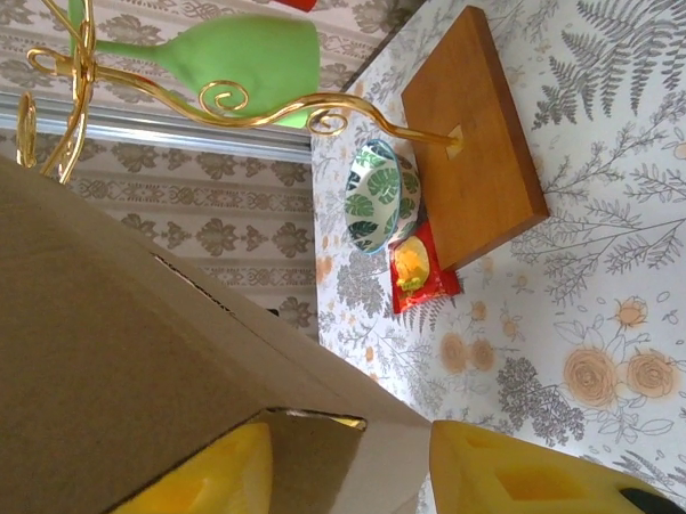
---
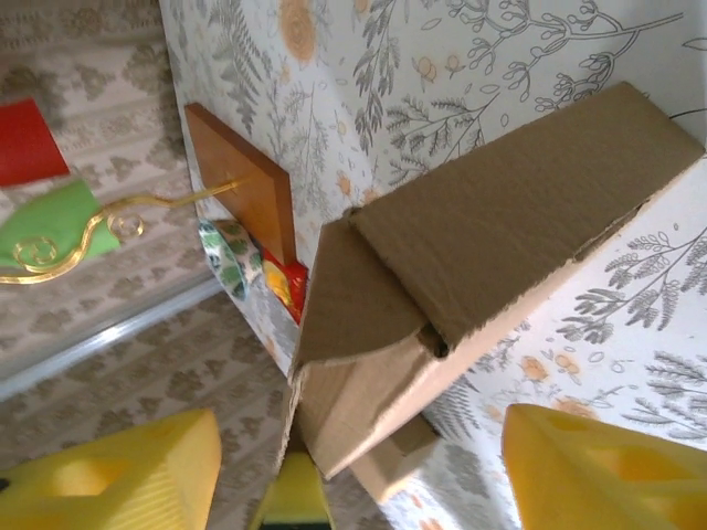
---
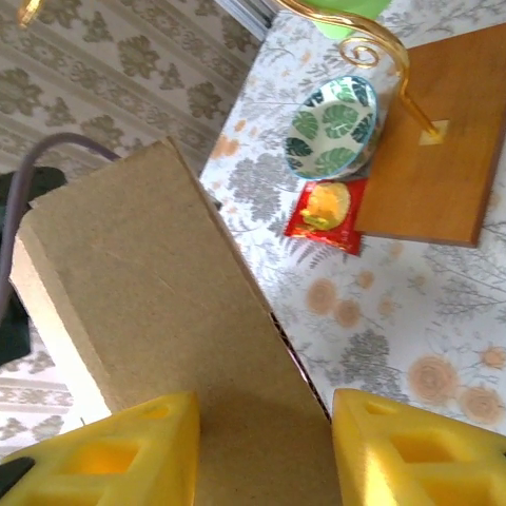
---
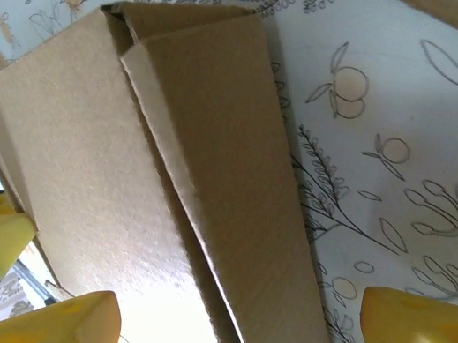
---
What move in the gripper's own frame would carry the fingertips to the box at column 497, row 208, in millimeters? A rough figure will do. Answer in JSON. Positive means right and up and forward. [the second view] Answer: {"right_mm": 37, "up_mm": 36, "forward_mm": 41}
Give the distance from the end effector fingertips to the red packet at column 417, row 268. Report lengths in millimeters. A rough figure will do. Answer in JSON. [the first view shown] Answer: {"value_mm": 385}
